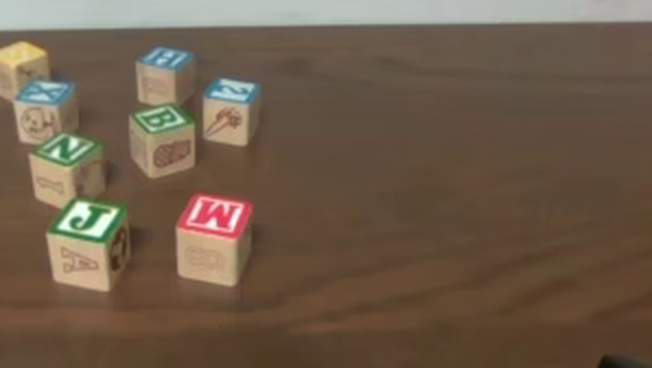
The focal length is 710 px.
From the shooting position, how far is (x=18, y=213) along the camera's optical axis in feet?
1.21

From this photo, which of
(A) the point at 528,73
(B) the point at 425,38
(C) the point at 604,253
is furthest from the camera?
(B) the point at 425,38

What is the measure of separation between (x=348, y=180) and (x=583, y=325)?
0.15 m

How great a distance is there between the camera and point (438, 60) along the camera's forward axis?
579 millimetres

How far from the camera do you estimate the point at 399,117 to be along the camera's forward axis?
1.631 feet

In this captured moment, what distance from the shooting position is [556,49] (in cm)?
61.7

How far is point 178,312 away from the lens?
322 mm

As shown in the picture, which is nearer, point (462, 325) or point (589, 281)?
point (462, 325)

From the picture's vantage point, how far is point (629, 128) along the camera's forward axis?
50.9 centimetres

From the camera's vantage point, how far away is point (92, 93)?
487mm

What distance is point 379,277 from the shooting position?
0.36 metres

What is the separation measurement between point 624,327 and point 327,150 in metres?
0.19

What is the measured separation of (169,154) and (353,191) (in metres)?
0.11

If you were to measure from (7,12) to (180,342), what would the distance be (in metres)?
0.39

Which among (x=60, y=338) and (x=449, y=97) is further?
(x=449, y=97)

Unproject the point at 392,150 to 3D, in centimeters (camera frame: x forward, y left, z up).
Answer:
(46.0, -4.0, 2.2)

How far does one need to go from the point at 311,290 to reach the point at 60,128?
0.19m

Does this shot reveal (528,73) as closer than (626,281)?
No

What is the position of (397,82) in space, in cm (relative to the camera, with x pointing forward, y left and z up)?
(53.9, -5.0, 7.5)

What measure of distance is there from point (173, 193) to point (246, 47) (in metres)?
0.21

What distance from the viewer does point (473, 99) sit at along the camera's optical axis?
1.734 feet

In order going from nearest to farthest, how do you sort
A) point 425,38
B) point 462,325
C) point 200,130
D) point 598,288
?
point 462,325
point 598,288
point 200,130
point 425,38

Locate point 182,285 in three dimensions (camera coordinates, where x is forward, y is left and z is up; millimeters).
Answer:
(336, 69, -49)
